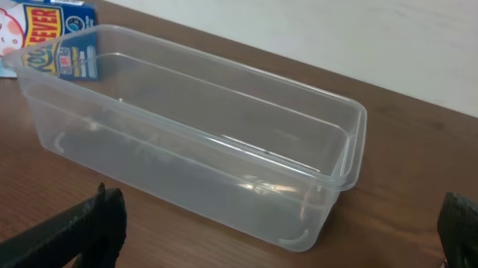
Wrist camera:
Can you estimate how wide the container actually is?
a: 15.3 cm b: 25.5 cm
a
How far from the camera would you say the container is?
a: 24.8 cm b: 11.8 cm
a
